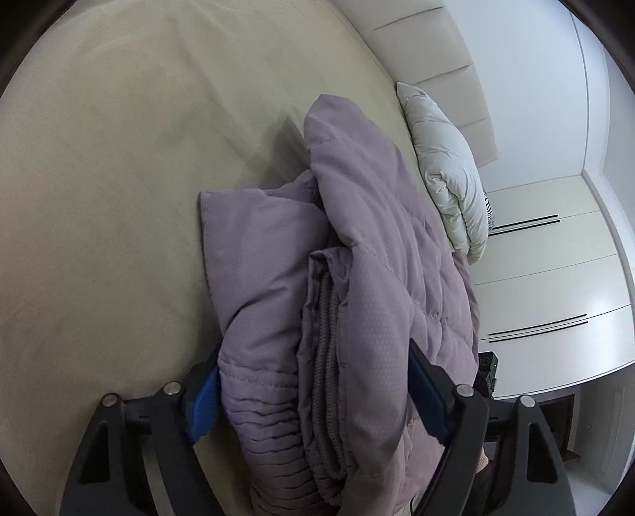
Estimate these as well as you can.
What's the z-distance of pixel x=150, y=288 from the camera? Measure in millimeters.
80 mm
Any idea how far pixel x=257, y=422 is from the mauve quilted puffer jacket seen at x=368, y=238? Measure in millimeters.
88 mm
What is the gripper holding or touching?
Its jaws are around a folded mauve quilted garment.
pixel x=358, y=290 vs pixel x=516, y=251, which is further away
pixel x=516, y=251
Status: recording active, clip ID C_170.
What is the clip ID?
The clip ID is C_170.
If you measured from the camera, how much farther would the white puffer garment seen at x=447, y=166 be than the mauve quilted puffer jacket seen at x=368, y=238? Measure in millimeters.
701 mm
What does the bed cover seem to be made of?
It seems to be made of smooth woven fabric.
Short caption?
Folded garment on a bed
